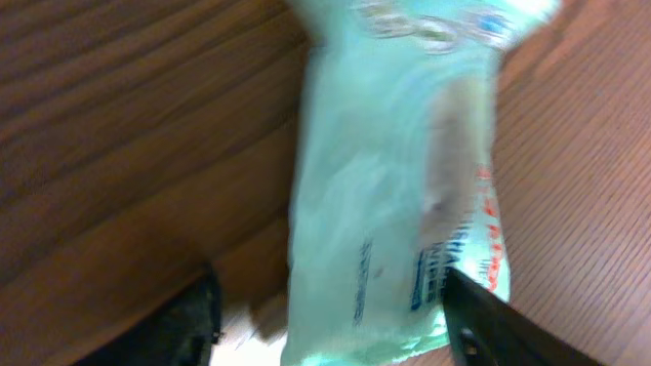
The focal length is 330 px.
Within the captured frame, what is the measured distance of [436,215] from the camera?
0.09 m

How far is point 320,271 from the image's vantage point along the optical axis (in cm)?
9.1

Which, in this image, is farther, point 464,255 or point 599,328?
point 599,328

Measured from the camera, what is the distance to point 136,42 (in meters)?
0.09

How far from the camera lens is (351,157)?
94 mm

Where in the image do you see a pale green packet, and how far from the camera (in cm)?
(388,152), 9.3 cm

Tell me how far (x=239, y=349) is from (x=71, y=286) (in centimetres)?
5.0

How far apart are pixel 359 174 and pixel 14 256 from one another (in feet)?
0.29

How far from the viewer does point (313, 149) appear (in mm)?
96

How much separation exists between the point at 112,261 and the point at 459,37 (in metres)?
0.12

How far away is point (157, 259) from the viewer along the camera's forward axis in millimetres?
93

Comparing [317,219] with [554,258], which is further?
[554,258]

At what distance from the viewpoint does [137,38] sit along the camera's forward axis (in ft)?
0.29

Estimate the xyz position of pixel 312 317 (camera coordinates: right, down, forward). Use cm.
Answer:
(-0.4, 3.6, 8.9)

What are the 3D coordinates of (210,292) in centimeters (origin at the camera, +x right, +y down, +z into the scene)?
(-3.0, 2.9, 8.7)

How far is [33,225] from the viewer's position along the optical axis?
0.268 feet

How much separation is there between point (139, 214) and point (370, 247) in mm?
64

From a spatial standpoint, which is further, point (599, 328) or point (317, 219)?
point (599, 328)
